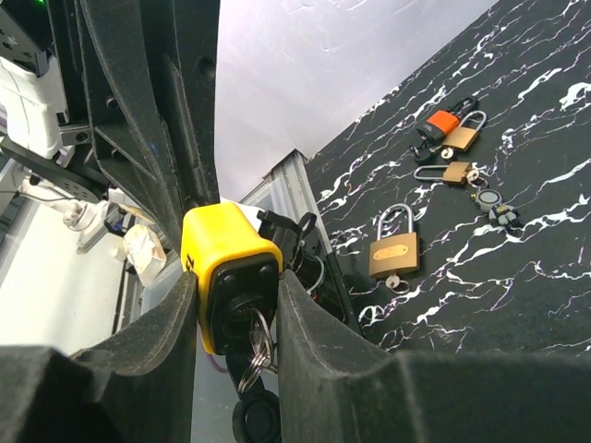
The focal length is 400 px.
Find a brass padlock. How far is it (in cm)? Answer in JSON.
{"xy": [462, 137], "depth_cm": 53.7}
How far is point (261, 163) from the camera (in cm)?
85.6
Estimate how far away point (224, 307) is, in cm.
13.3
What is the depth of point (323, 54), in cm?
70.7
